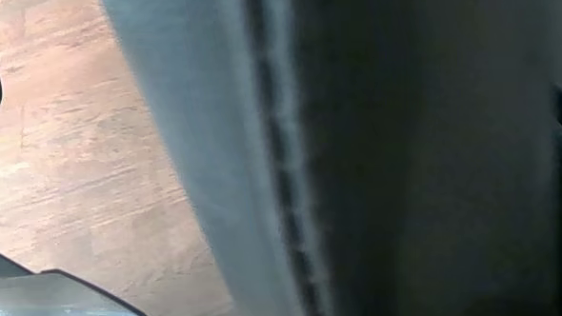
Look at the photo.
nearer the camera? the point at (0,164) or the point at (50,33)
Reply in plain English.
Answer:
Between the point at (50,33) and the point at (0,164), the nearer to the camera turns out to be the point at (0,164).
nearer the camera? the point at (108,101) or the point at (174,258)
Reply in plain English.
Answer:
Between the point at (174,258) and the point at (108,101), the nearer to the camera turns out to be the point at (174,258).
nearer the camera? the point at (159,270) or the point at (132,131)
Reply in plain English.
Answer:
Between the point at (132,131) and the point at (159,270), the nearer to the camera turns out to be the point at (159,270).
